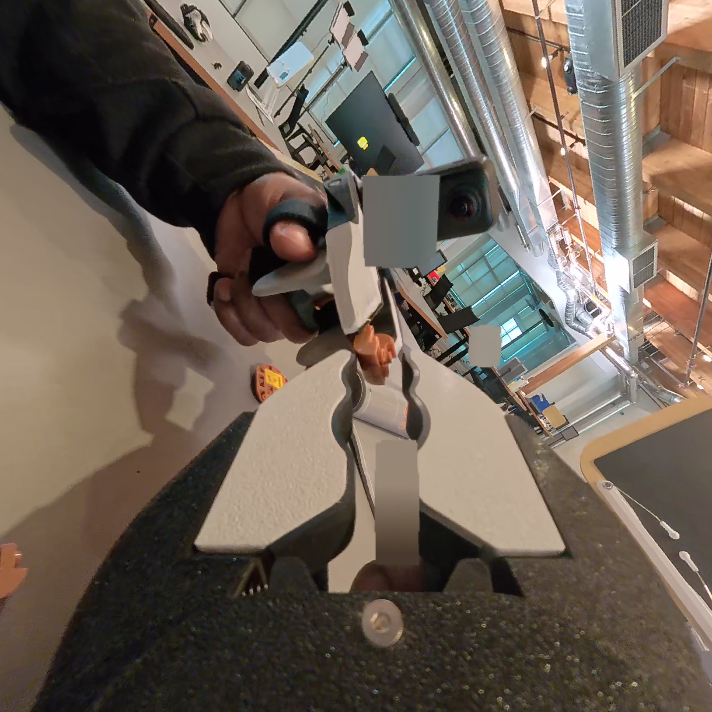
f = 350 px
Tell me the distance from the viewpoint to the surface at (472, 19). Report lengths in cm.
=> ~401 cm
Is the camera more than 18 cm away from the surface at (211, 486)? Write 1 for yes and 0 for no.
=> 0
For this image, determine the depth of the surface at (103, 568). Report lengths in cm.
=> ~6 cm
